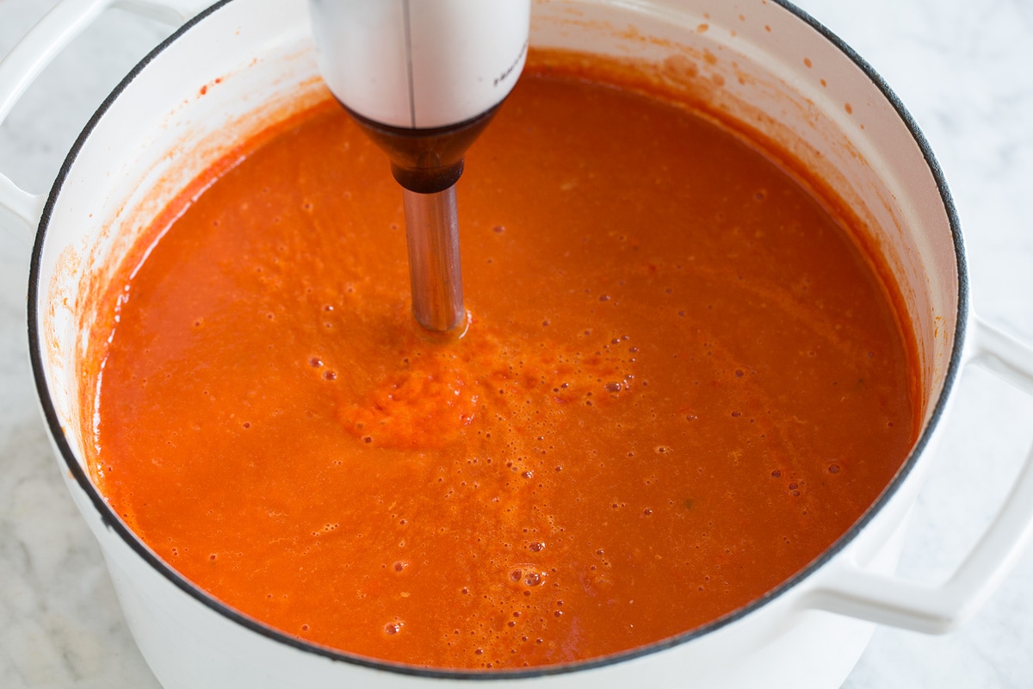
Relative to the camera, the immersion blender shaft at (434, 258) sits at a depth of 24 inches.
